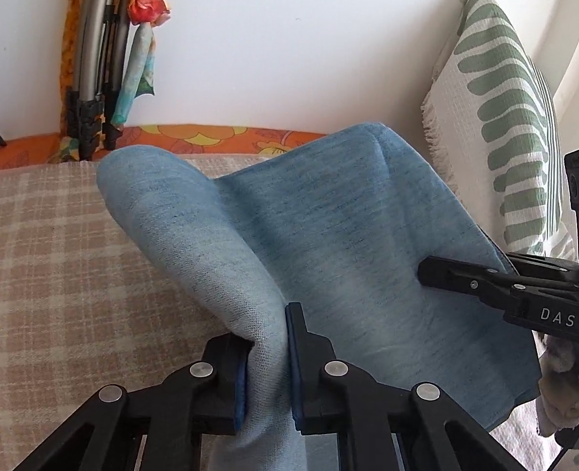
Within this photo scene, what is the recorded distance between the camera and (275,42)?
0.299m

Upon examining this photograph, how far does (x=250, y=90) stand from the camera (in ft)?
1.113

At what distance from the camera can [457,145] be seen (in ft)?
1.459

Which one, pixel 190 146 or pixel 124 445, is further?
pixel 190 146

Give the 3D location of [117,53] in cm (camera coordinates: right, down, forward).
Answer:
(-15.5, -16.8, 20.2)

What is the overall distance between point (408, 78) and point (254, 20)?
268 millimetres

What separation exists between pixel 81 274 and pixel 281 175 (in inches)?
7.06

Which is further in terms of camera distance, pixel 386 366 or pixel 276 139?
pixel 276 139

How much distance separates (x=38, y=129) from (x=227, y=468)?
38.9cm

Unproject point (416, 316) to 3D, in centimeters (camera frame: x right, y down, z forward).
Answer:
(8.5, 5.3, 18.1)

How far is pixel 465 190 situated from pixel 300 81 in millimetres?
334

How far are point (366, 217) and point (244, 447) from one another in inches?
5.95

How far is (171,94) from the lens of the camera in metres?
0.301

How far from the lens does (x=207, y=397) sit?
0.227 feet

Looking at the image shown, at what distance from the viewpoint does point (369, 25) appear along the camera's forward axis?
0.313 meters

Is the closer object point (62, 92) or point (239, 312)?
point (239, 312)

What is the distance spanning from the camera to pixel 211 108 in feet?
1.112

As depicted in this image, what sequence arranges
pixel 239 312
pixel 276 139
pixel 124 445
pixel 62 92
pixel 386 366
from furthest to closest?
pixel 276 139, pixel 62 92, pixel 386 366, pixel 239 312, pixel 124 445

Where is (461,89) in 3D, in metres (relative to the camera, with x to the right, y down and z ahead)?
(0.294, -0.243, 0.398)

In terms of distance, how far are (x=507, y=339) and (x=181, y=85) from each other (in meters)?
0.387

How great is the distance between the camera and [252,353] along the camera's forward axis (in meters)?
0.089

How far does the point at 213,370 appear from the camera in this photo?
0.248 ft

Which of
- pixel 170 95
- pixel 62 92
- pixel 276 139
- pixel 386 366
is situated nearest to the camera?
pixel 386 366
